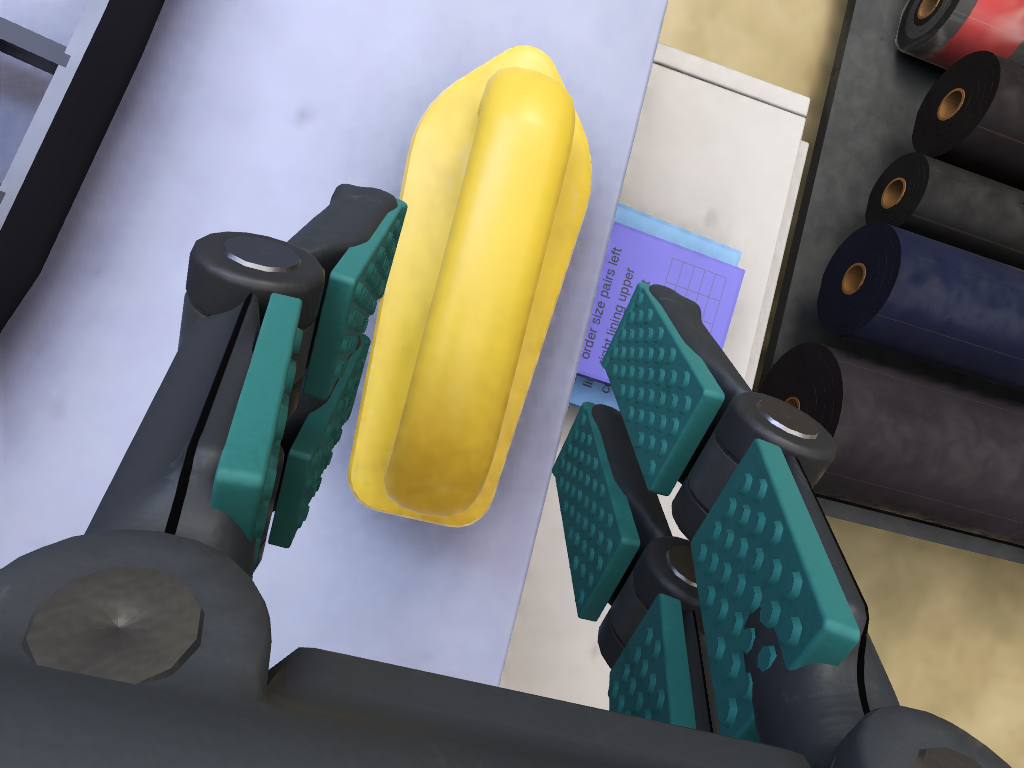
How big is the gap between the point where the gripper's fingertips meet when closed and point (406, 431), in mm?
48

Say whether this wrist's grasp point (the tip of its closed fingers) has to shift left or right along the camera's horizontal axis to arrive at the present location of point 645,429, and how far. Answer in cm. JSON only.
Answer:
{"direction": "right", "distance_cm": 2.8}

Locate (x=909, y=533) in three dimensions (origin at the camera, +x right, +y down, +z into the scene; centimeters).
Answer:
(101.9, 38.3, 170.9)

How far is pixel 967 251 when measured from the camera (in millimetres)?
1449

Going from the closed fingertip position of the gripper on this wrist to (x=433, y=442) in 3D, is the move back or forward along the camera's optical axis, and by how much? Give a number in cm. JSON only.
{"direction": "forward", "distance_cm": 4.0}

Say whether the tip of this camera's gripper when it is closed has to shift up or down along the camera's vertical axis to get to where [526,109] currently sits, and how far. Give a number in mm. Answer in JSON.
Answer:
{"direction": "up", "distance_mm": 72}

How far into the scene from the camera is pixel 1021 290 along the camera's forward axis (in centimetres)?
140.1

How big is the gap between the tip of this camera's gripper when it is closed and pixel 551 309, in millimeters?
100

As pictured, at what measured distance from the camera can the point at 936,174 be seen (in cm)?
144.9

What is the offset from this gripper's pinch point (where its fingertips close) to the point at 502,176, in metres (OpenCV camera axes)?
(0.003, -0.054, 0.043)

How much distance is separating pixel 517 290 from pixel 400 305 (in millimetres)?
55

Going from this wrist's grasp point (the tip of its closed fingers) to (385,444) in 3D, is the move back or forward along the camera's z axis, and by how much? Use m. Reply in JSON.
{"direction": "forward", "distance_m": 0.084}

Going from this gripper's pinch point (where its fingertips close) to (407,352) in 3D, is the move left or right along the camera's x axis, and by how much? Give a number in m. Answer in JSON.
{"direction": "left", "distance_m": 0.029}

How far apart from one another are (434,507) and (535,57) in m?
0.151

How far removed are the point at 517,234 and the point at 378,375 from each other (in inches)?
2.74

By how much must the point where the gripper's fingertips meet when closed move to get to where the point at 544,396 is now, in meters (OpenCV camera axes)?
(0.018, 0.004, 0.130)

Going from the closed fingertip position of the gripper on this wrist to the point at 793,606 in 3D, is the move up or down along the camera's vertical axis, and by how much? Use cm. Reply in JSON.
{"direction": "down", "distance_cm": 2.1}

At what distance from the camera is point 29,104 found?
0.227 m

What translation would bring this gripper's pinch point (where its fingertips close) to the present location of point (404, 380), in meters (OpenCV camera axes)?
(-0.030, -0.002, 0.085)

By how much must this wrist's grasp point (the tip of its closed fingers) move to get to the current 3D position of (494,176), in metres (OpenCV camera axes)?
(0.000, -0.054, 0.042)
